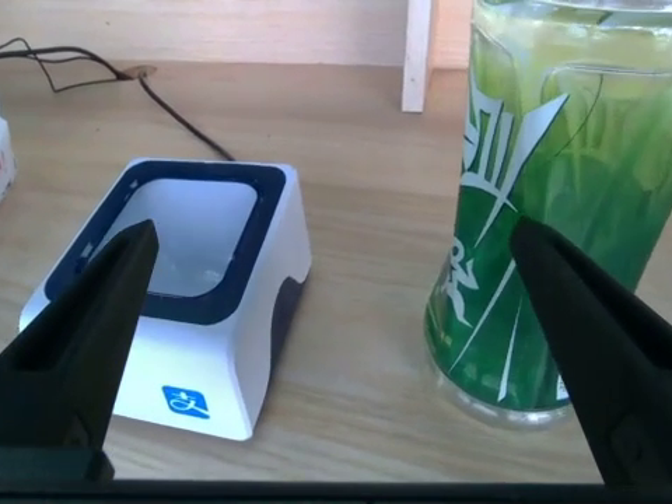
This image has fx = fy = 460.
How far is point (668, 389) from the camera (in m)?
0.07
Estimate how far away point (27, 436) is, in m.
0.06
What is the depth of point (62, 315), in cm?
8.6
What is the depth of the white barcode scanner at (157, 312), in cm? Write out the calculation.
Actual size ≈ 12.1 cm
Edge pixels: (123, 415), (209, 162)
Size in the image = √((209 − 123)² + (415 − 162)²) = 267 px
Depth = focal length × actual size / size in the image = 460 × 12.1 / 267 = 20.8 cm
